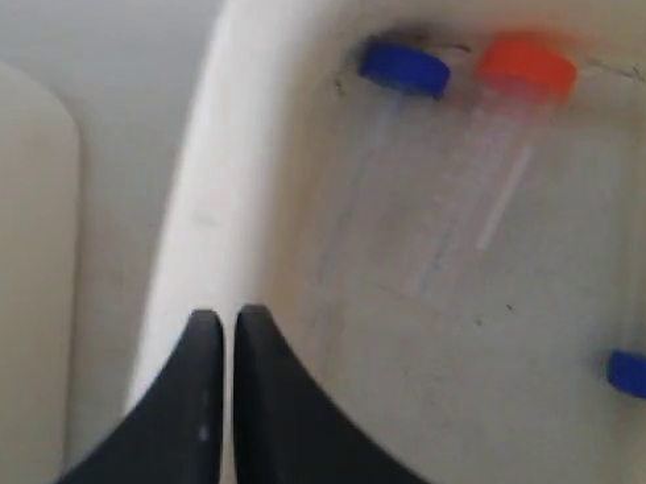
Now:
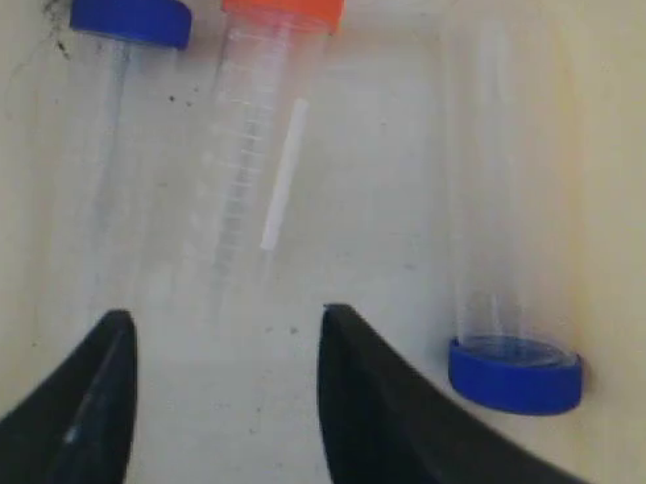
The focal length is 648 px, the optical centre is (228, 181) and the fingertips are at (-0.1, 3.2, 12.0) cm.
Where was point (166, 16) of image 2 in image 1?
[435, 74]
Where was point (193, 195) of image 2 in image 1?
[428, 202]
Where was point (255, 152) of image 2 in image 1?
[485, 178]
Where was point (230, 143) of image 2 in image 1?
[467, 168]
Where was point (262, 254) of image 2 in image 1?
[470, 257]
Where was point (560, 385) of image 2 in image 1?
out of view
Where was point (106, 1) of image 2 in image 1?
[396, 58]
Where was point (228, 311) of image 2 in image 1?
[432, 297]
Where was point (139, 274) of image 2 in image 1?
[372, 256]
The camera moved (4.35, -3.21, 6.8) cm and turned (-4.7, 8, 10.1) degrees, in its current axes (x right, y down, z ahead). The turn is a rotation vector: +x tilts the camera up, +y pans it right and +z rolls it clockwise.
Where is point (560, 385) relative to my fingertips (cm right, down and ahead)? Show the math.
Match in image 1: out of view, so can't triangulate
Depth by eye ≈ 18.7 cm
Right of the camera = (x − centre x) × depth / focal length = (560 − 228) × 18.7 / 648 = 9.6 cm
Down from the camera = (y − centre y) × depth / focal length = (385 − 181) × 18.7 / 648 = 5.9 cm
From the fingertips = (right, down, depth) − fingertips = (9.6, 5.9, 18.7) − (-0.1, 3.2, 12.0) = (9.7, 2.7, 6.7) cm
If I closed now, would that point be between the fingertips? no
